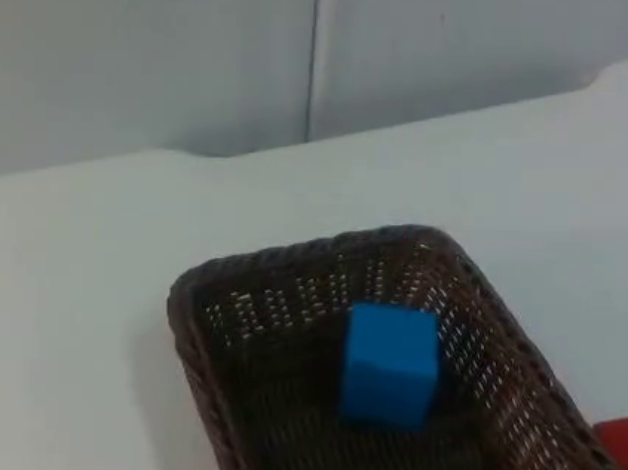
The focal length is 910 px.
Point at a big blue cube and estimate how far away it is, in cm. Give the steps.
Location: (392, 350)
Edge pixels: (384, 422), (398, 307)
Apparent span = √((398 − 384)² + (422 − 307)²) = 116 px
Physical span ≈ 6.8 cm
Distance from the camera = focal length × physical span / apparent span = 910 × 6.8 / 116 = 53.3 cm
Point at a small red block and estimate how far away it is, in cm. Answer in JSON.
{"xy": [625, 439], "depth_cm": 51.8}
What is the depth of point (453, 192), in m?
0.720
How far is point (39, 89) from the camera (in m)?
0.692
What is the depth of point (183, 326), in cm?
52.4
